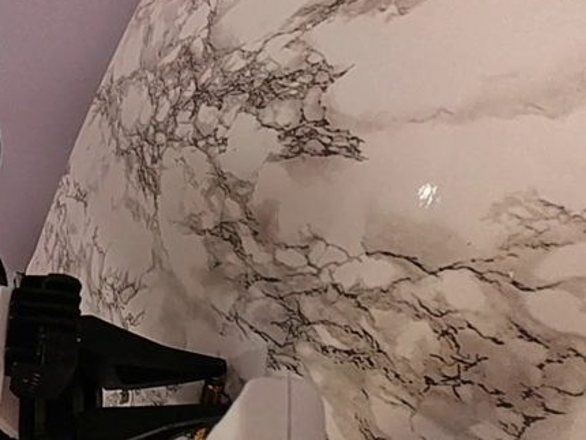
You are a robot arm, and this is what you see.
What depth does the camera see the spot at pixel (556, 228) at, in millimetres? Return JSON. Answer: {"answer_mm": 144}
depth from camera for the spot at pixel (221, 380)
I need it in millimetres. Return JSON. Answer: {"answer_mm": 245}
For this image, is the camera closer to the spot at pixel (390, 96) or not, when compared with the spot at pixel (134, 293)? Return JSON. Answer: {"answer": true}
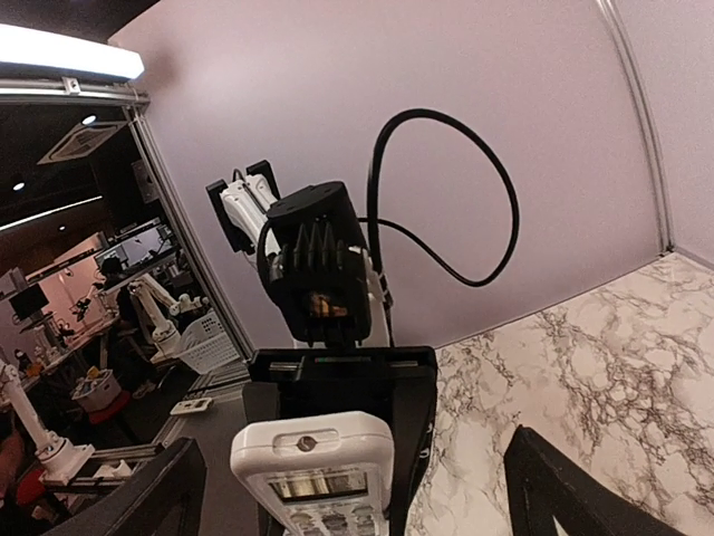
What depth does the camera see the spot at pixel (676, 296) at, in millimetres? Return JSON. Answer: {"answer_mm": 510}
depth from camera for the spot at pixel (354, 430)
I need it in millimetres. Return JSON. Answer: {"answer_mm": 101}
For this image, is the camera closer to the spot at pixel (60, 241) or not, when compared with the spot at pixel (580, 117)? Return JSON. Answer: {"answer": false}
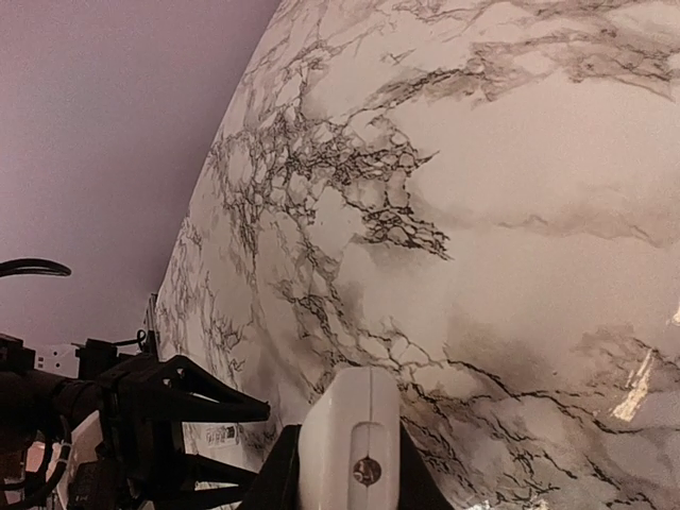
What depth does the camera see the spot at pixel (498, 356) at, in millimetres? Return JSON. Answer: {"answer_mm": 129}
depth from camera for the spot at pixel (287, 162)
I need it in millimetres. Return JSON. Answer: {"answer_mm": 326}
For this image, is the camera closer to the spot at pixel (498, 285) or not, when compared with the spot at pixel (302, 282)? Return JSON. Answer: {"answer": true}
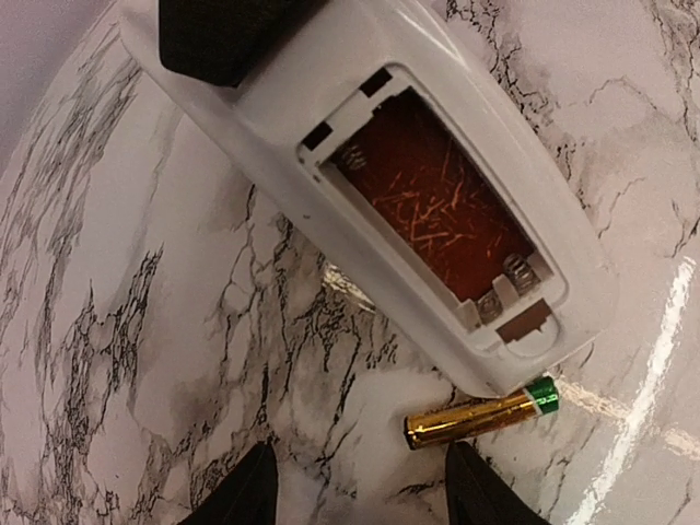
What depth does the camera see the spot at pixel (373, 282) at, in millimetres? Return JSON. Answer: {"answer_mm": 76}
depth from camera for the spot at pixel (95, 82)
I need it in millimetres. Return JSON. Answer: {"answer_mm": 216}
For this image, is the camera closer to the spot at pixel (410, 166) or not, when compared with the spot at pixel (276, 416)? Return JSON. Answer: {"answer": true}
